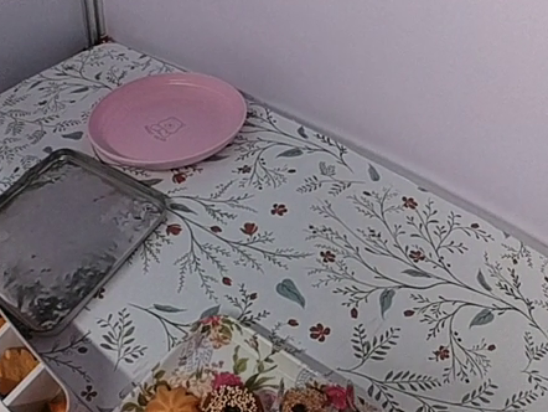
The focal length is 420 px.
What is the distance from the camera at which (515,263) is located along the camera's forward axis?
0.398 metres

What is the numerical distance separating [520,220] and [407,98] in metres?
0.199

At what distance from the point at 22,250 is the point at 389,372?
35.9cm

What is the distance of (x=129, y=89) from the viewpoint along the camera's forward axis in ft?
1.785

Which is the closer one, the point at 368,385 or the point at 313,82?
the point at 368,385

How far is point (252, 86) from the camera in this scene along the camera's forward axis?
590mm

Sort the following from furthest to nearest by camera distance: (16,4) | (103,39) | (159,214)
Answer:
(103,39)
(16,4)
(159,214)

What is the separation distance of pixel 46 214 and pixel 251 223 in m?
0.219

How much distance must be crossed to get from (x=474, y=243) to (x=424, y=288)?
0.092m

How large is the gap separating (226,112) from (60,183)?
22.1cm

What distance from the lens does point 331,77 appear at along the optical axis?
504mm

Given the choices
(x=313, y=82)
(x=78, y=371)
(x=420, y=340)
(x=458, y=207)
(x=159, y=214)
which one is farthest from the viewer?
(x=313, y=82)

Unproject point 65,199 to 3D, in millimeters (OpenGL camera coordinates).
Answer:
(-226, 9, -421)

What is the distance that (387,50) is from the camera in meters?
0.439

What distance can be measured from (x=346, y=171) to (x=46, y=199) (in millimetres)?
340

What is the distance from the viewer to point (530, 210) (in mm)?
429

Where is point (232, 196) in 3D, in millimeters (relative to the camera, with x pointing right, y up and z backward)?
(-43, 10, -442)

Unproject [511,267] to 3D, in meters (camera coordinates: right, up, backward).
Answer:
(0.250, -0.064, -0.394)

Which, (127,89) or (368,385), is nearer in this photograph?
(368,385)

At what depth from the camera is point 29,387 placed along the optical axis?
0.238 metres

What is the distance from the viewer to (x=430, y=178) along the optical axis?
49.4 cm

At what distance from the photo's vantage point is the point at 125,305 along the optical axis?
0.343m

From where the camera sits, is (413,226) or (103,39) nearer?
(413,226)
